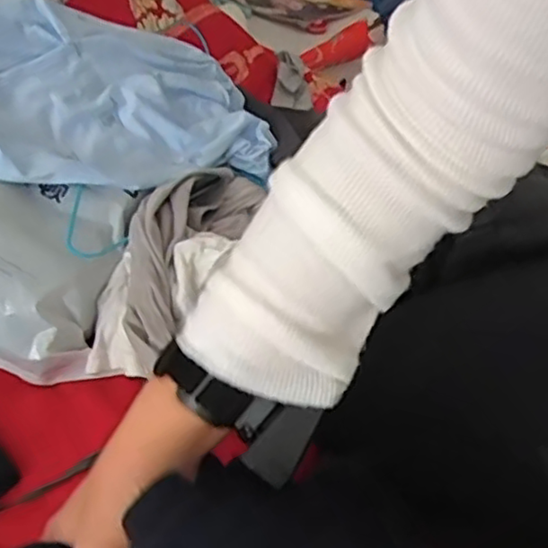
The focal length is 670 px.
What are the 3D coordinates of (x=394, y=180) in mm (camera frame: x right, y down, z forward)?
(61, -46, 345)

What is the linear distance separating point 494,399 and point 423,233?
16.4cm

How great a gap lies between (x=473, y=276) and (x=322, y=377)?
233mm

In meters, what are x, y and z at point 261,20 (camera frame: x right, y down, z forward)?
(-0.024, -0.486, 1.348)

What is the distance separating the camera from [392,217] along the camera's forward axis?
1.142 ft

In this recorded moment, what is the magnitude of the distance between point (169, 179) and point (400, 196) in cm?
35.1

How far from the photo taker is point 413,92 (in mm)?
322

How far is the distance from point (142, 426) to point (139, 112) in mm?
396

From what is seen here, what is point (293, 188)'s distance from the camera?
0.35m

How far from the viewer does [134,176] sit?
2.106ft

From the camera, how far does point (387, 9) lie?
1817 mm

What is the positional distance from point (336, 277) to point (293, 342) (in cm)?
4.2

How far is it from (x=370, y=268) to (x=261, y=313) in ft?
0.20

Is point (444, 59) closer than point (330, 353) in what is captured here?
Yes

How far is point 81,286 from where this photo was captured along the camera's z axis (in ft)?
1.88

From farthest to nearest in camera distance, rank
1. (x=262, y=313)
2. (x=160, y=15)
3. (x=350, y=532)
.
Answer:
(x=160, y=15), (x=350, y=532), (x=262, y=313)

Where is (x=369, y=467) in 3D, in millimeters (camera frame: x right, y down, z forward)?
(66, 134, 453)

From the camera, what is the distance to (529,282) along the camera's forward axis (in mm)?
530

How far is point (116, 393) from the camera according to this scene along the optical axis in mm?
591

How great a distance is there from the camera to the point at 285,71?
96.7 centimetres

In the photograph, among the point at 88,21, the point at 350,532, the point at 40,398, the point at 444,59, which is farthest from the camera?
the point at 88,21

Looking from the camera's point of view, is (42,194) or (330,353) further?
(42,194)

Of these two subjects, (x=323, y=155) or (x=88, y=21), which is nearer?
(x=323, y=155)
